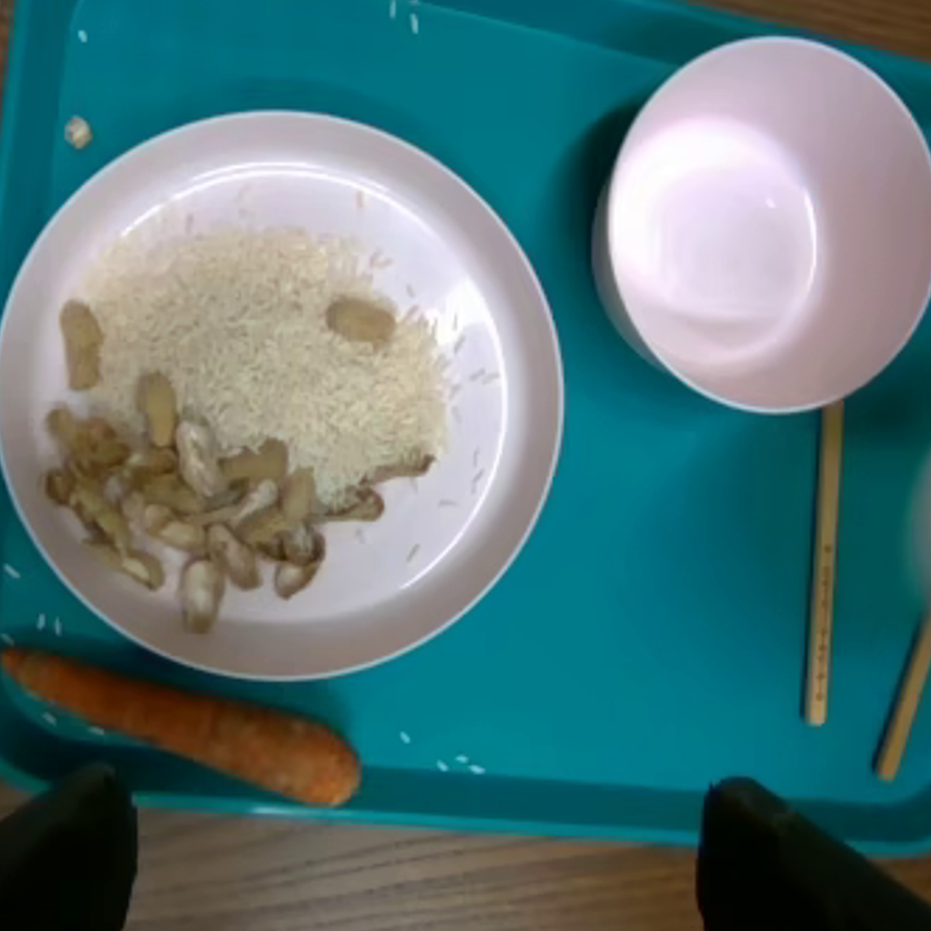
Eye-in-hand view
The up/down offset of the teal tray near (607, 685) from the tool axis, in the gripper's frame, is 14.9 centimetres down.
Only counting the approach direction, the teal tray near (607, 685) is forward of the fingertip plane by 21.1 centimetres.
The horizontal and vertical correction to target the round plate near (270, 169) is 5.0 centimetres left and 3.5 centimetres up.
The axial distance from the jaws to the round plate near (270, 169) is 24.7 centimetres.
